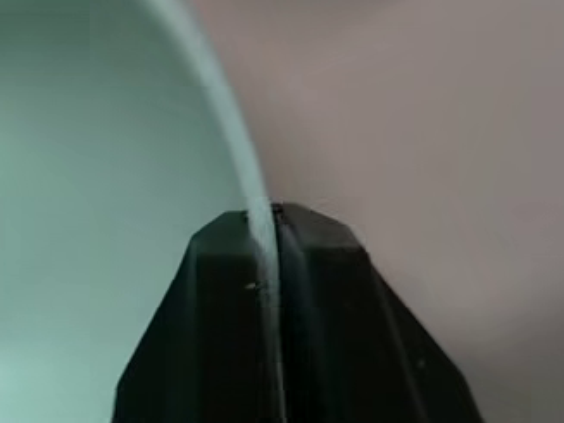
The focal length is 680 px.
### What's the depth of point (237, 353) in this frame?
Estimated at 6.6 centimetres.

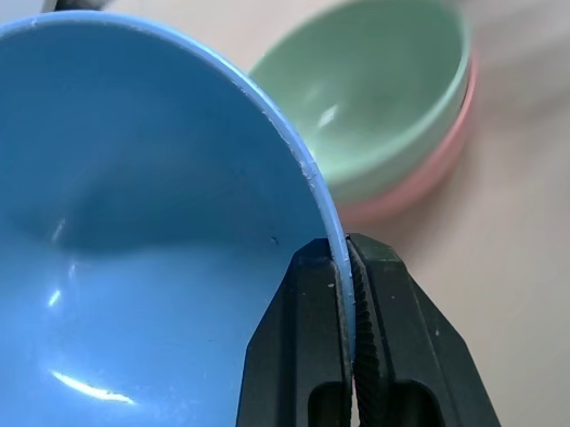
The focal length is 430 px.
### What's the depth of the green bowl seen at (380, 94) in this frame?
Estimated at 27.1 centimetres.

